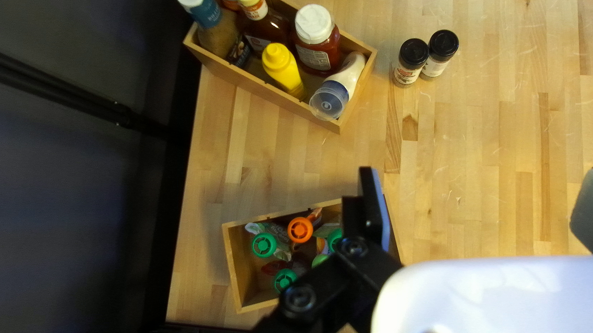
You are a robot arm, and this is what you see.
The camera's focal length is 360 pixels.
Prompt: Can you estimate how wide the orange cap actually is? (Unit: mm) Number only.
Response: 33

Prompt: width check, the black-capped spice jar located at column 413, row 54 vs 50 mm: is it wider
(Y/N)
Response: N.

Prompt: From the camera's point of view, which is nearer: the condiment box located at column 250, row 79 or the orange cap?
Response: orange cap

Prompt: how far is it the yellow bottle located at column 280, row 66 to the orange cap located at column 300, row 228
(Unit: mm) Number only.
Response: 234

